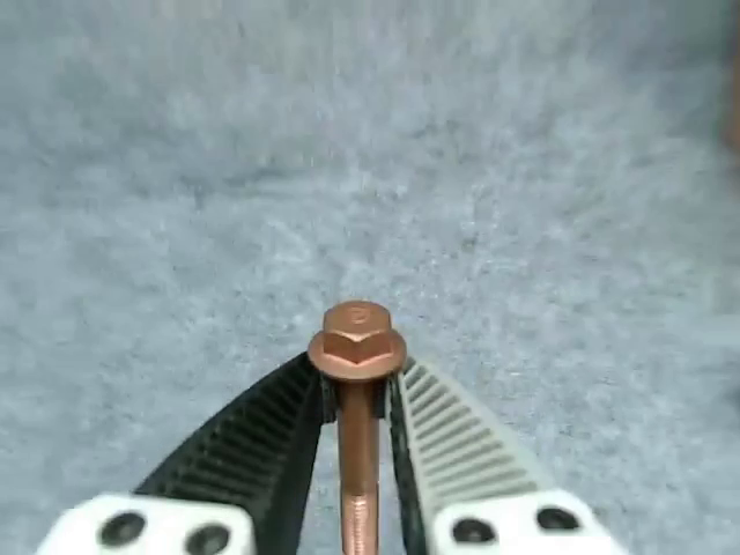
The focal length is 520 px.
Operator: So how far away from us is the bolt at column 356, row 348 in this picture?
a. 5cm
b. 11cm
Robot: b. 11cm
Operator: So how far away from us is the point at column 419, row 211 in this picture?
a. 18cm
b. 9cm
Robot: a. 18cm
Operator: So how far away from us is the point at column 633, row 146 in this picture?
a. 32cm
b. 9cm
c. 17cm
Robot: c. 17cm
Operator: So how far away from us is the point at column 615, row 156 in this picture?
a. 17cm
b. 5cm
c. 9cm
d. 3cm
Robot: a. 17cm
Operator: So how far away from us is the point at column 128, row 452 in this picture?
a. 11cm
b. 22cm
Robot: b. 22cm
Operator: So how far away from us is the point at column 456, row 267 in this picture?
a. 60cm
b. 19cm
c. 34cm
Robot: b. 19cm
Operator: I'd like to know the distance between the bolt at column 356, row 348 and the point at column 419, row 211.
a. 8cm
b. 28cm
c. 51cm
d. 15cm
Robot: a. 8cm
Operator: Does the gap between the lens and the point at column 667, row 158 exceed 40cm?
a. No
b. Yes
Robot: a. No
